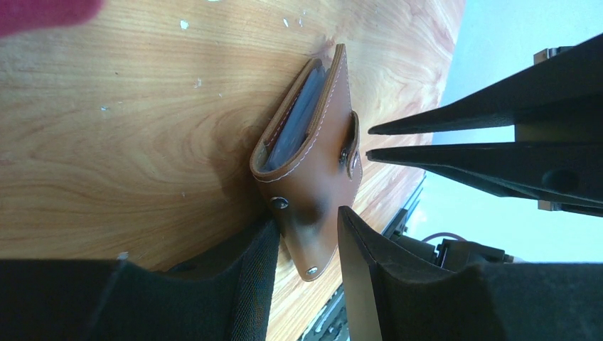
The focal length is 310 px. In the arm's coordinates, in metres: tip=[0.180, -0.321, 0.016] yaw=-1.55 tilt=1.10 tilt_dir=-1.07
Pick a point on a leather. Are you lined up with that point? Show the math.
Leather: at (317, 179)
Going straight down, the gripper lands at: (305, 211)
Offset right in the image ≈ -0.010 m (measured in the arm's xy plane; from this camera angle, the point appears right of the landing spot)
Offset up in the image ≈ 0.025 m
Image right, in the arm's axes = (cos(yaw), sin(yaw)) = (cos(-1.55), sin(-1.55)) = (0.021, -1.000)
Image up, in the arm's axes = (-sin(yaw), cos(yaw)) = (1.000, 0.021)
Move = offset right × image right + offset up × image up = -0.010 × (0.021, -1.000) + 0.025 × (1.000, 0.021) = (0.025, 0.011) m
New position = tip + move = (0.180, -0.321) + (0.025, 0.011) = (0.205, -0.310) m
Length of the move = √(0.025² + 0.011²) = 0.027 m
Lined up (within 0.02 m)? 0.027 ≥ 0.02, so no
